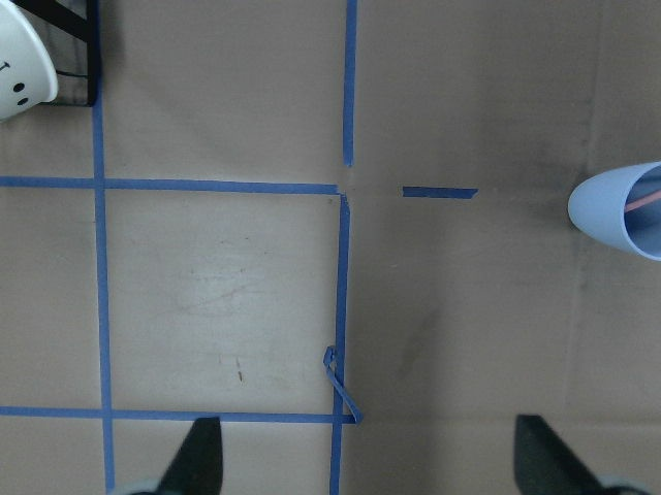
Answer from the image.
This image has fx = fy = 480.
* **the surface at [123, 405] camera range:** 0.494m
* **estimated depth of the surface at [145, 293]:** 0.478m
* **direct distance the surface at [186, 256]–the surface at [324, 100]:** 0.203m
* **camera depth of the surface at [186, 256]:** 0.473m
* **straight-line distance the surface at [572, 326] to the surface at [145, 293]:** 0.434m
